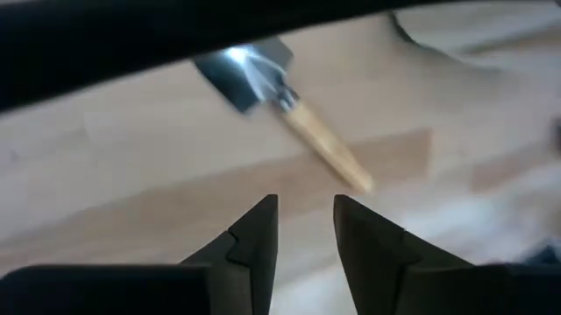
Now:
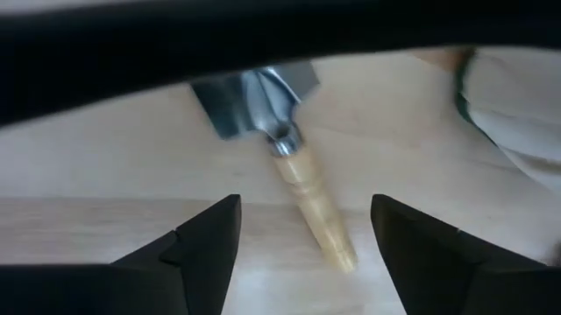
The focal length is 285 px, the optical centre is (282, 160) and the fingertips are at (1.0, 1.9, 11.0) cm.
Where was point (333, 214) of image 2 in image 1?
[341, 147]
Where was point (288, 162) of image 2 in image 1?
[292, 115]
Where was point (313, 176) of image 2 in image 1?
[311, 118]
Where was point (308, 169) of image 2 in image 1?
[308, 114]
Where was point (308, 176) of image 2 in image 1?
[307, 119]
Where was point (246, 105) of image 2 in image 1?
[249, 84]
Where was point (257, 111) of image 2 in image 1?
[257, 86]
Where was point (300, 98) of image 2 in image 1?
[284, 70]
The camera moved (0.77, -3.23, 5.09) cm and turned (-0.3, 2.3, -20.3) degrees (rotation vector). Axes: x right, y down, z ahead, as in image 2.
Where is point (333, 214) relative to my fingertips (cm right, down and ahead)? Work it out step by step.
Same point in image 1: (341, 147)
Lens distortion: small
With the camera's turn undone = (341, 147) rotated by (0.3, -2.3, 20.3) degrees = (330, 165)
Parallax in y = 165 − 214 = -49 px
Pixels from centre = 165 − 160 = 5 px
Depth = (focal length × move down − pixels from centre × move ahead) / parallax = (285 × (-3.23) − 5 × 5.09) / (-49) = (-920.55 − 25.45) / (-49) = -946 / (-49) = 19.3 cm
Right of the camera = (x − centre x) × depth / focal length = (333 − 282) × 19.3 / 285 = 3.5 cm
Down from the camera = (y − centre y) × depth / focal length = (214 − 160) × 19.3 / 285 = 3.7 cm
Offset = (right, down, depth) − fingertips = (3.5, 3.7, 19.3) − (1.0, 1.9, 11.0) = (2.5, 1.8, 8.3) cm
Between the fingers? no
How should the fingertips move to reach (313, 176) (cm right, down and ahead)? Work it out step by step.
Same point in image 1: (311, 118)
Lens distortion: small
With the camera's turn undone = (311, 118) rotated by (0.3, -2.3, 20.3) degrees = (313, 127)
Parallax in y = 127 − 176 = -49 px
Pixels from centre = 127 − 160 = -33 px
Depth = (focal length × move down − pixels from centre × move ahead) / parallax = (285 × (-3.23) − (-33) × 5.09) / (-49) = (-920.55 − (-167.97)) / (-49) = -752.58 / (-49) = 15.4 cm
Right of the camera = (x − centre x) × depth / focal length = (313 − 282) × 15.4 / 285 = 1.7 cm
Down from the camera = (y − centre y) × depth / focal length = (176 − 160) × 15.4 / 285 = 0.9 cm
Offset = (right, down, depth) − fingertips = (1.7, 0.9, 15.4) − (1.0, 1.9, 11.0) = (0.7, -1.0, 4.4) cm
Between the fingers? no
